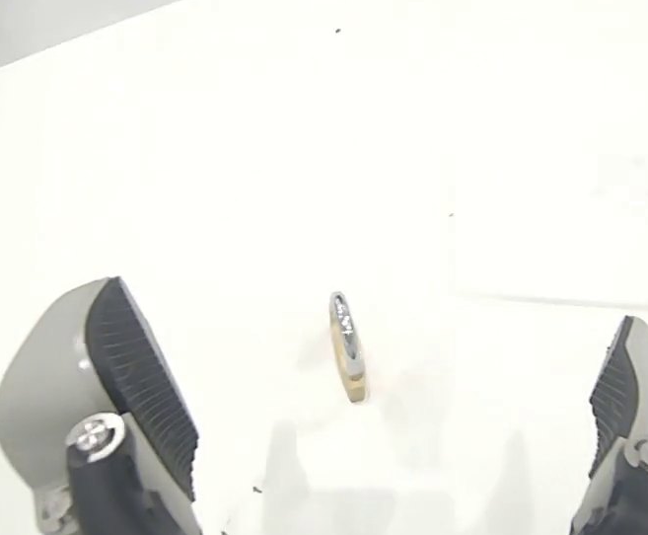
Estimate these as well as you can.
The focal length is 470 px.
Query: How far does the camera sit from the small brass padlock at x=348, y=350?
Result: Roughly 201 mm.
Query: Depth of pixel x=637, y=88 from the viewer?
Result: Roughly 319 mm.
Query: Please tell me whether pixel x=343, y=420 or pixel x=298, y=122 is farther from the camera.
Result: Pixel x=298, y=122.
Query: Check: pixel x=242, y=333 nearer than 200 mm to camera?
Result: No.
